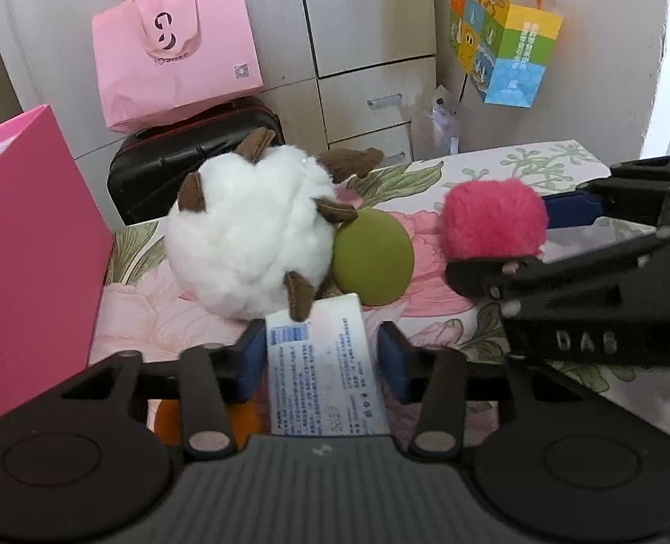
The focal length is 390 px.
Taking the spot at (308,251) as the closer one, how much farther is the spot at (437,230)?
0.066 m
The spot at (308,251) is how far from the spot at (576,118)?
0.622 m
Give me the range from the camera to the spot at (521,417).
0.067 m
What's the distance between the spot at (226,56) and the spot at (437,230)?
0.592 m
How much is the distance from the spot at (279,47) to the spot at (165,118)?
0.313 m
